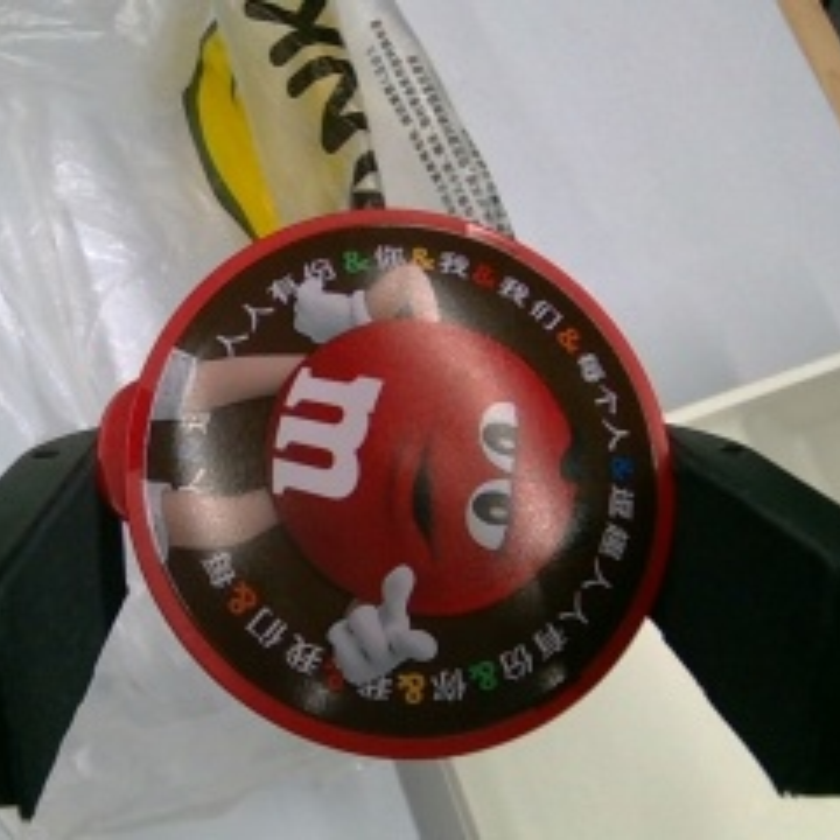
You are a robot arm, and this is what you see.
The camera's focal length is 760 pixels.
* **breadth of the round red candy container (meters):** 0.059
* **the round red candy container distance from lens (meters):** 0.083
